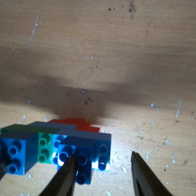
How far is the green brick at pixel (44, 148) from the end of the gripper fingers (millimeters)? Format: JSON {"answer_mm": 60}
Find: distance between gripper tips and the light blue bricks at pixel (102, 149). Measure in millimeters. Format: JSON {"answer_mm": 11}
